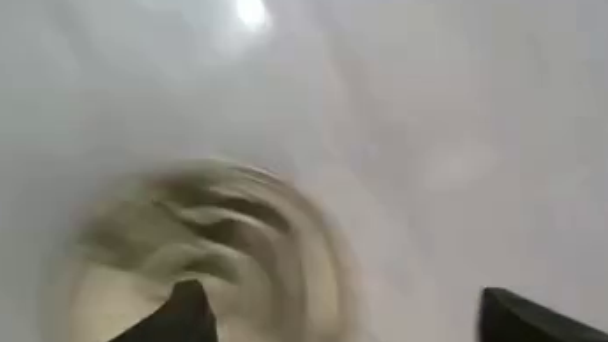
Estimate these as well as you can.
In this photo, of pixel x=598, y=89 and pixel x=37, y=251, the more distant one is pixel x=598, y=89.
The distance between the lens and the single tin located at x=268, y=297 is 8.2 inches.
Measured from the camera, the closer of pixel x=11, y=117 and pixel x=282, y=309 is pixel x=11, y=117.
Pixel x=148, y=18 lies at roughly 7.5 inches from the camera.
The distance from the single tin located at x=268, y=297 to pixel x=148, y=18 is 4.2 inches.
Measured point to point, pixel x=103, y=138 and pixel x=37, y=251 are 1.7 inches apart.
